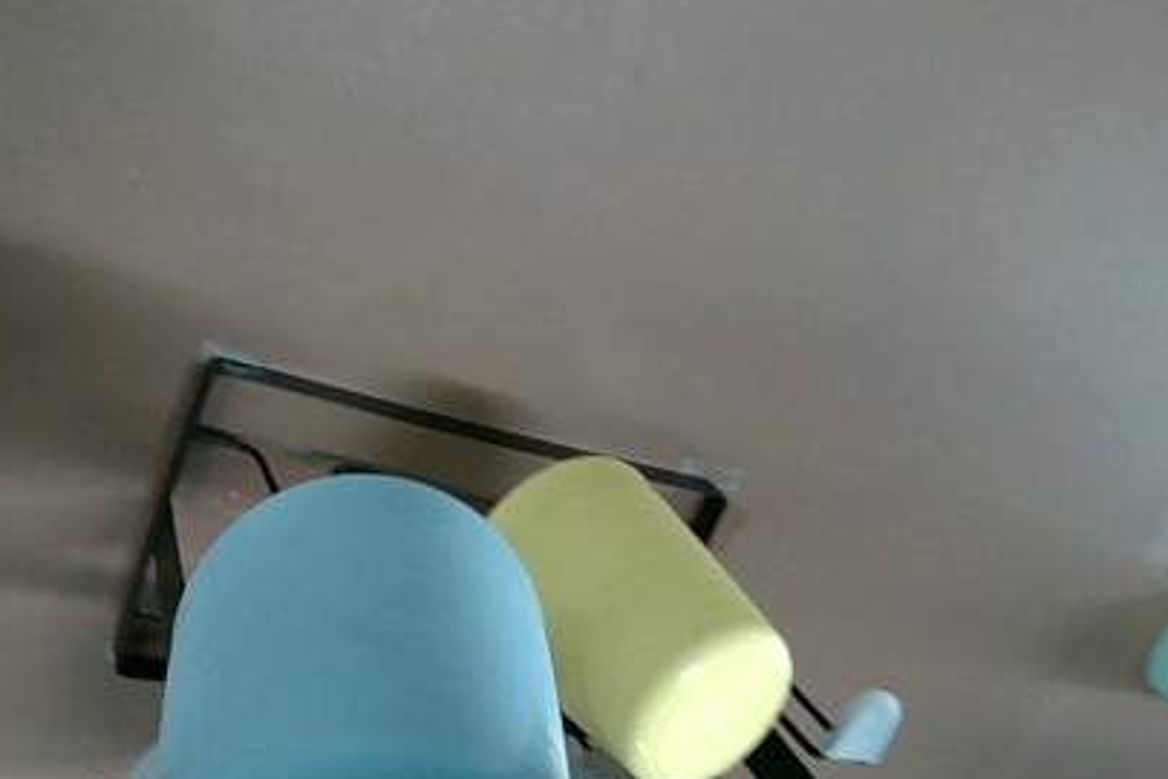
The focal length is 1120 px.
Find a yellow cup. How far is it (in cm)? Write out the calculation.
Position in the image: (673, 670)
Edges: (516, 487), (743, 756)
Size in pixels = √((743 - 516)² + (756 - 487)²) = 352 px
Physical size ≈ 10.6 cm
Depth = focal length × physical size / size in pixels = 1120 × 10.6 / 352 = 33.7 cm
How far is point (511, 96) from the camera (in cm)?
39.1
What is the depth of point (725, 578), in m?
0.339
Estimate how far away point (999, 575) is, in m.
0.575
